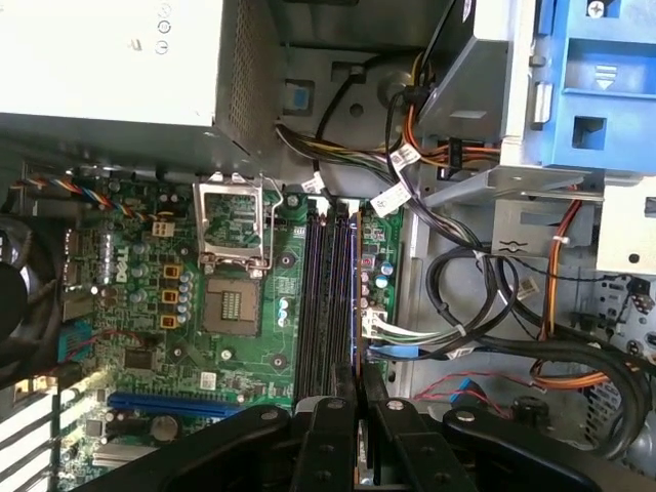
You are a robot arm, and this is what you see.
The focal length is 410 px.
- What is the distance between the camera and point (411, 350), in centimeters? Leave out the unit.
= 28.3
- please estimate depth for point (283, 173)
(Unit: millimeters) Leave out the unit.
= 303
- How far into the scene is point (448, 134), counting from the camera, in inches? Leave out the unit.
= 10.8
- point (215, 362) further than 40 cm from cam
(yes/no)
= No
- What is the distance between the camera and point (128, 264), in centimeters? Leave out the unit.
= 29.9
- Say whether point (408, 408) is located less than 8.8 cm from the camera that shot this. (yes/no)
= No
